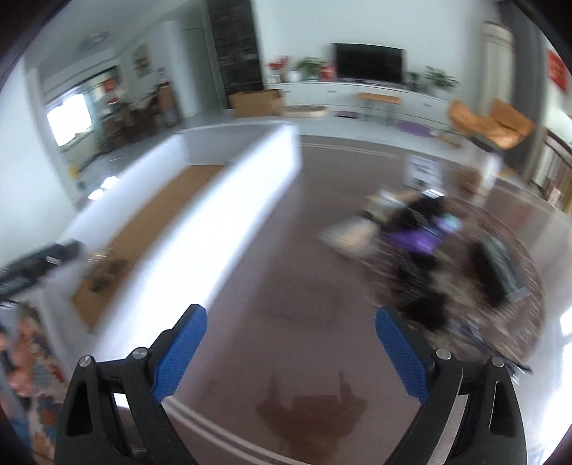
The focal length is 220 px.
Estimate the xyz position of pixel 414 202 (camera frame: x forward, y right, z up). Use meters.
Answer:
(0.256, 0.166, 0.057)

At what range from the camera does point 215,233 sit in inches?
9.65

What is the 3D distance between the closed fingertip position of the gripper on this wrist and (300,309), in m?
0.104

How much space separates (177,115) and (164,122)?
0.274 meters

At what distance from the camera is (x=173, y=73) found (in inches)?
99.33

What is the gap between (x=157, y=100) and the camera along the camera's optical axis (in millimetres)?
2654

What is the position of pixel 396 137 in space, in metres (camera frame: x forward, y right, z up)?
(1.742, 1.015, 1.034)

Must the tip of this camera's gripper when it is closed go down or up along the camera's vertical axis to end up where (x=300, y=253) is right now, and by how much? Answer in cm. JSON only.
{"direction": "up", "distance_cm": 2.6}

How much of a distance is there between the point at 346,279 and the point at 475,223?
0.271 m

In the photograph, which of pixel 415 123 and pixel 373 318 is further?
pixel 415 123

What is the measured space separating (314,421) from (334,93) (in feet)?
9.591

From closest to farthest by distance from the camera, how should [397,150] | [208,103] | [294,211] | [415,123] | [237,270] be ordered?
1. [237,270]
2. [294,211]
3. [397,150]
4. [415,123]
5. [208,103]

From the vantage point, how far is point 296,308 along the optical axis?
229 millimetres

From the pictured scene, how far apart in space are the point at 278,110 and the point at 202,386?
9.406ft

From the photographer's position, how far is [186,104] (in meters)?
3.043

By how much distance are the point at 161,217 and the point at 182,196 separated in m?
0.064

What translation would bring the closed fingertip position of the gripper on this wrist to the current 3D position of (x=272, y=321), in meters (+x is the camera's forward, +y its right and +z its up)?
(0.093, -0.019, -0.043)

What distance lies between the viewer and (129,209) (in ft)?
1.258

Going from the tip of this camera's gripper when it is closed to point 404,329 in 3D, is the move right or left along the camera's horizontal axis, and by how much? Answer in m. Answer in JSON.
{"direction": "right", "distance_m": 0.050}

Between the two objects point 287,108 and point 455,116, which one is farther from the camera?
point 287,108

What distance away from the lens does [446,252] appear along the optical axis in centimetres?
25.1

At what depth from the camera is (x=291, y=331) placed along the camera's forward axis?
212 mm

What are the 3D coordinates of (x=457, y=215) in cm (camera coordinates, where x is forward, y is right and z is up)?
(29.5, 28.8, 5.2)

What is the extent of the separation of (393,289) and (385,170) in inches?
10.83

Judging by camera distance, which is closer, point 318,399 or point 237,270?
point 318,399

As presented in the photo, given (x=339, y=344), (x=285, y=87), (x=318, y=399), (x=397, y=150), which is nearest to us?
(x=318, y=399)

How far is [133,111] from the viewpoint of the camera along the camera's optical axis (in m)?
2.605
